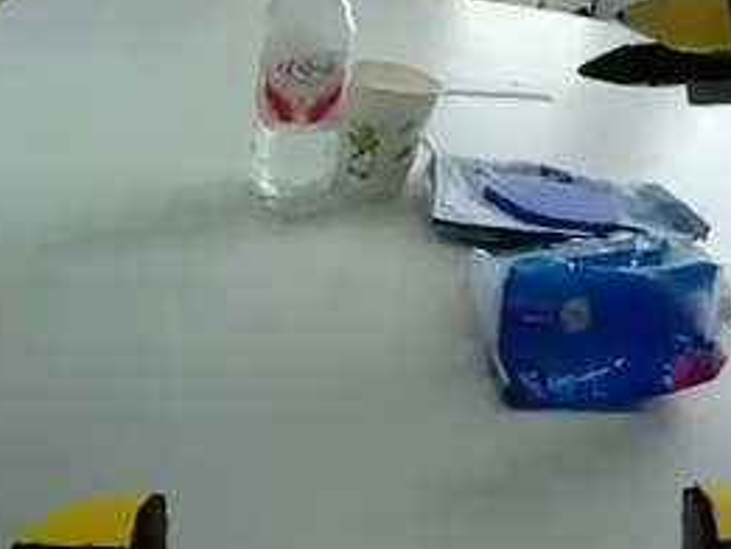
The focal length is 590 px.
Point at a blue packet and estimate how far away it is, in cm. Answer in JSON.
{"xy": [614, 320], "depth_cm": 30.1}
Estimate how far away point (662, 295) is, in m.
0.304
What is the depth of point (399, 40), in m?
0.798
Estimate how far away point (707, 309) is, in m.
0.300
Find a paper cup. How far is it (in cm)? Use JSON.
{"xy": [390, 102], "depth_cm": 37.3}
